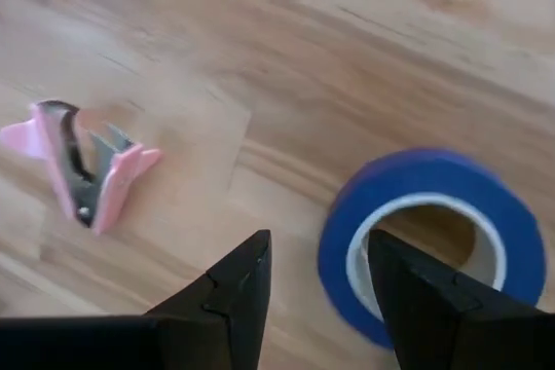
Query: To find the blue tape roll at [431, 238] in a copy of this photo flipped top-to-bottom, should you look on the left or right?
Result: Right.
Query: To line the pink stapler remover at [83, 173] up vertically with the blue tape roll at [431, 238] in the picture, must the pink stapler remover at [83, 173] slide to the right?
Result: Yes.
Query: Would the pink stapler remover at [83, 173] mostly fit inside a crop of the image's right half?
Result: No.
